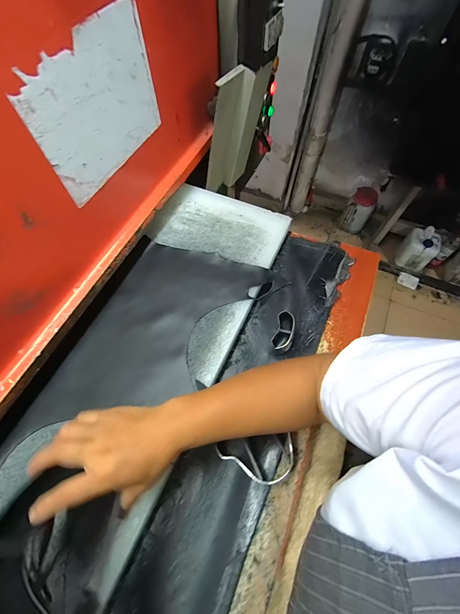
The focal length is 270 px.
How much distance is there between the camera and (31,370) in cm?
41.5

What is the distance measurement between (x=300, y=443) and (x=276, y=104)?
169.7cm

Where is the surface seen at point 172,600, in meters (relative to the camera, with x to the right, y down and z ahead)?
(-0.075, 0.386, 0.358)

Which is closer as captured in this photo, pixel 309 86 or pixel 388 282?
pixel 309 86

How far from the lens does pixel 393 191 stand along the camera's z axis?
5.656ft

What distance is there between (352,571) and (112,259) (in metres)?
0.51

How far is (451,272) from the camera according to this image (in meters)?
1.71

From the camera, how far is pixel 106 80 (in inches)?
15.00

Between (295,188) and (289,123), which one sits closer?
(289,123)

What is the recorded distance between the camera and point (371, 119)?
1446mm

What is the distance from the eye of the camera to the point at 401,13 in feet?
3.51

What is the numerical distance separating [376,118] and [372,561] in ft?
6.02

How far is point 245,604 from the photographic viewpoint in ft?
1.14

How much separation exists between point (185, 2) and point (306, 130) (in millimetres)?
1315

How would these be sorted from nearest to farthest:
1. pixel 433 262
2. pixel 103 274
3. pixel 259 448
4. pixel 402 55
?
pixel 259 448 → pixel 103 274 → pixel 402 55 → pixel 433 262

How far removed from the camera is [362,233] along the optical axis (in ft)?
6.29

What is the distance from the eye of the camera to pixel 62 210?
38.5cm

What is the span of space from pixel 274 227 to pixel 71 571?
66.7 cm

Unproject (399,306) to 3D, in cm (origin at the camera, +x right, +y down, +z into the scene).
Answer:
(107.5, -0.1, 172.8)

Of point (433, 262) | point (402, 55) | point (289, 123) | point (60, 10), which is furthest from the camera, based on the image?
point (433, 262)

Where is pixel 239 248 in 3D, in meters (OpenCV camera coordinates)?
(0.020, -0.128, 0.597)

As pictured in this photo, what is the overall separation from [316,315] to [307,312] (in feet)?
0.06

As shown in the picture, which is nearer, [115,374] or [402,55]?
[115,374]
